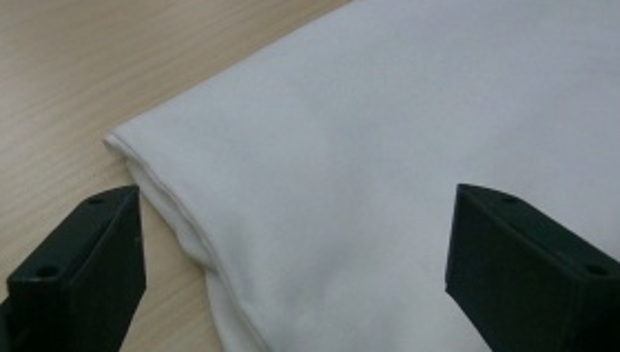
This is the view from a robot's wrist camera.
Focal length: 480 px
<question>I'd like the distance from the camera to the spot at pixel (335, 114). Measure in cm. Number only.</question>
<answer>21.5</answer>
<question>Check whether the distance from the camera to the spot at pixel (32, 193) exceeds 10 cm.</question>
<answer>Yep</answer>
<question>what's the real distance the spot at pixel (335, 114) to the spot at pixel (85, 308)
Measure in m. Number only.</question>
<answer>0.161</answer>
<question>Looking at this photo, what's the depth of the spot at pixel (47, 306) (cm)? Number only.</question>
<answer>6.2</answer>
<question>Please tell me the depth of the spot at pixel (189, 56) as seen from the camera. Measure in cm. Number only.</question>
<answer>27.1</answer>
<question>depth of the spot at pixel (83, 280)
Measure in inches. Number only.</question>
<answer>2.6</answer>
